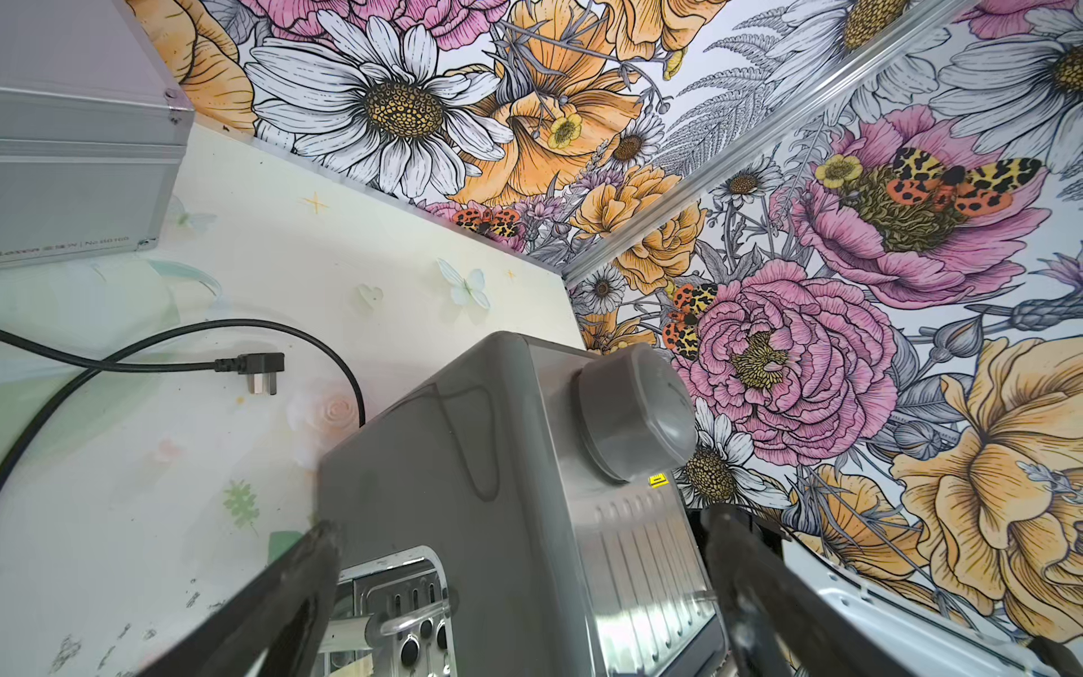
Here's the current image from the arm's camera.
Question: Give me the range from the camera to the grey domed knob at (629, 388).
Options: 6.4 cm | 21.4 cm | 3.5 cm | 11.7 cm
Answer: 21.4 cm

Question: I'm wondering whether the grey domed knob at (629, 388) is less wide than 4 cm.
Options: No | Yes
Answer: No

